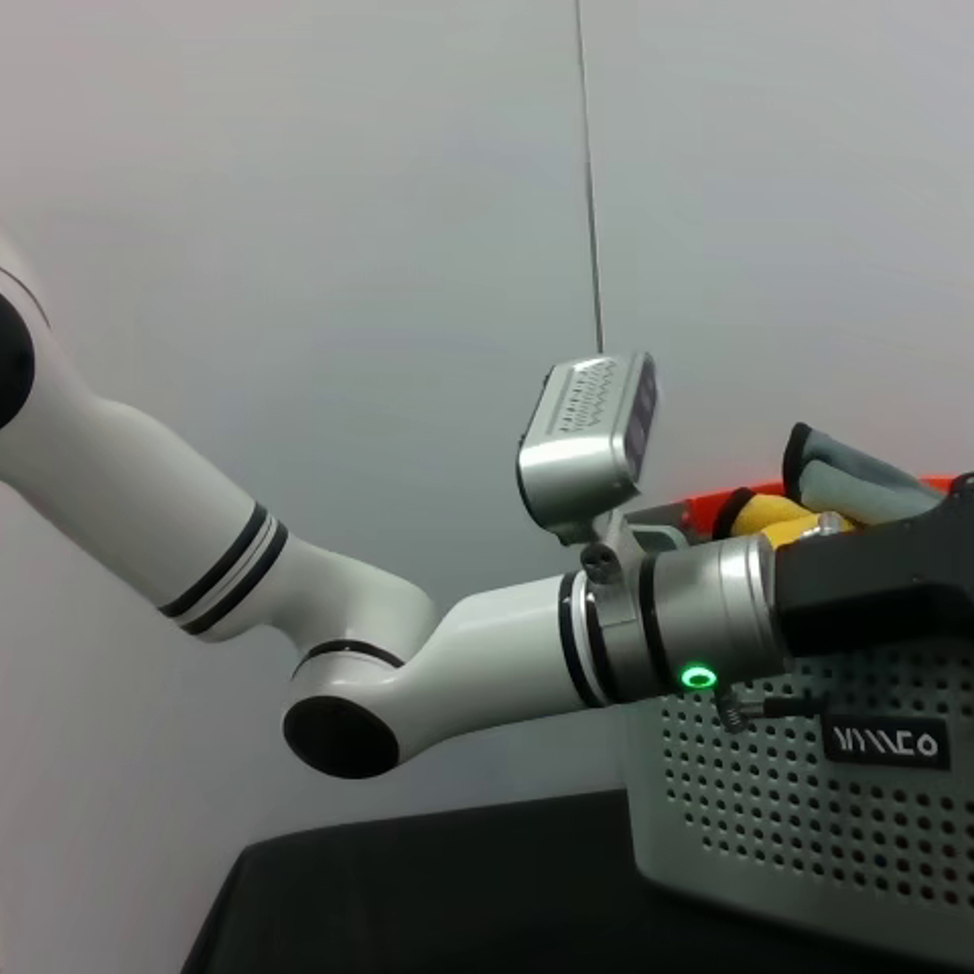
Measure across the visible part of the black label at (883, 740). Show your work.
Actual size ~ 5.4 cm
Edge pixels: (825, 737), (949, 744)
Size in pixels = sqrt((949 - 825)**2 + (744 - 737)**2) = 124 px
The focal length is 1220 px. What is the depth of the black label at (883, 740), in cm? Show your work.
Depth = focal length * actual size / size in pixels = 1220 * 5.4 / 124 = 53.1 cm
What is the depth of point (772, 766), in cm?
56.7
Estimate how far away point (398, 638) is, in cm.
51.9
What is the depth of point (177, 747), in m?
0.744
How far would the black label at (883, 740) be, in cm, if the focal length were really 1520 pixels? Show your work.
Depth = focal length * actual size / size in pixels = 1520 * 5.4 / 124 = 66.2 cm
